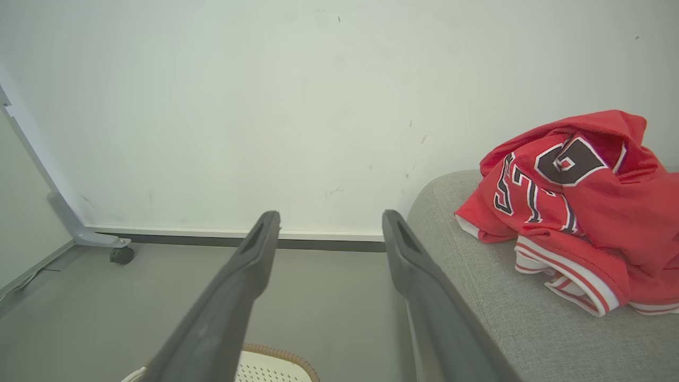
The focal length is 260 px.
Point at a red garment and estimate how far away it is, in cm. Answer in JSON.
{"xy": [576, 192], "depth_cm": 21.2}
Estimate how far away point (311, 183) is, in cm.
68.5
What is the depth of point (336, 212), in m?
0.721
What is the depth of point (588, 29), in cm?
43.9
